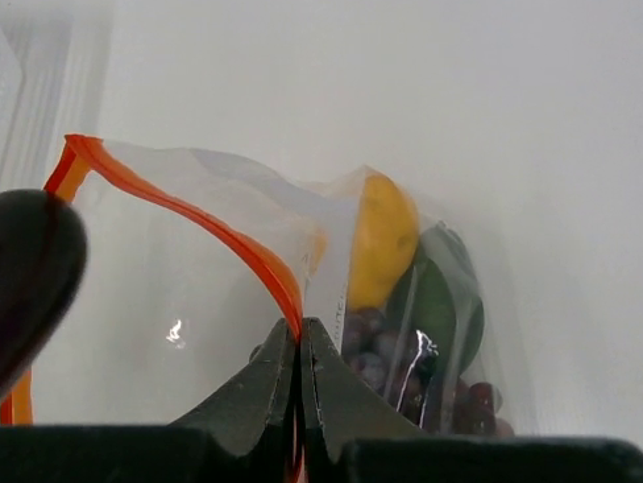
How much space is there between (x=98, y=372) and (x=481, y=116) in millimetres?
356

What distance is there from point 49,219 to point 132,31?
0.439m

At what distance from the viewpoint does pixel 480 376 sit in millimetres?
330

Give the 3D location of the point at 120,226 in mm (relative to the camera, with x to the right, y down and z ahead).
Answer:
(-170, -13, 432)

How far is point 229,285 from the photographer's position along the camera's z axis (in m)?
0.391

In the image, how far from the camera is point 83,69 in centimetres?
52.2

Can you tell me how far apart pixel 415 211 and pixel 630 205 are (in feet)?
0.487

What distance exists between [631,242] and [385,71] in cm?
23.5

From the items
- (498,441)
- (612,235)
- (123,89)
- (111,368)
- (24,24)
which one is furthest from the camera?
(24,24)

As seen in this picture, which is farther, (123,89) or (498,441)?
(123,89)

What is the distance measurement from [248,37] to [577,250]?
348 millimetres

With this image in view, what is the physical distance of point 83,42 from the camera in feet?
1.770

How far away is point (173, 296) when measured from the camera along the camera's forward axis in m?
0.396

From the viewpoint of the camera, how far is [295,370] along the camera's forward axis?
10.5cm

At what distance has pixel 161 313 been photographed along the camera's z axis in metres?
0.392

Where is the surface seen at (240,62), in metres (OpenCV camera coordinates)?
(-0.076, -0.167, 0.486)

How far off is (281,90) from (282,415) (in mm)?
414

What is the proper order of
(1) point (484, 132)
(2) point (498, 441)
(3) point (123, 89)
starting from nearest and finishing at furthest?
(2) point (498, 441) < (1) point (484, 132) < (3) point (123, 89)

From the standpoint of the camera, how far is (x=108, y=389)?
0.373 metres

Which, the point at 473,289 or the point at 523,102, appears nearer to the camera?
the point at 473,289

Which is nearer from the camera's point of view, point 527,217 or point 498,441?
point 498,441

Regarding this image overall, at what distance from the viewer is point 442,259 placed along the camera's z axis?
359 millimetres

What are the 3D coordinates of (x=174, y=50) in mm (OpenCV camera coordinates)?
(-145, -187, 509)
